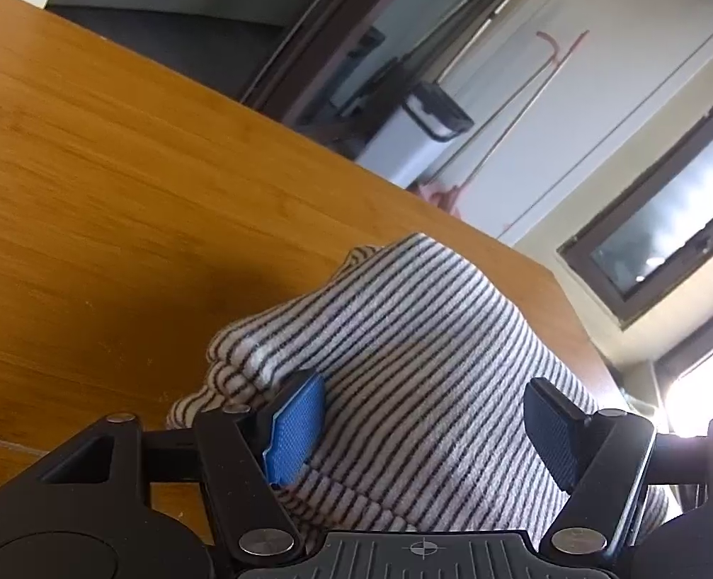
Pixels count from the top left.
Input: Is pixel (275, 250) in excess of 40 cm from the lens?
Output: No.
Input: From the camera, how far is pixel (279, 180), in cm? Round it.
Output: Roughly 32 cm.
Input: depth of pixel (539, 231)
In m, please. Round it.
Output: Roughly 1.94 m.
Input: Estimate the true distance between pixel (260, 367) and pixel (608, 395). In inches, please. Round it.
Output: Roughly 16 in.
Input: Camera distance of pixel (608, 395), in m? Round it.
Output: Roughly 0.45 m.
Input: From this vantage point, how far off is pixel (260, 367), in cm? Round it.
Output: Roughly 13 cm.
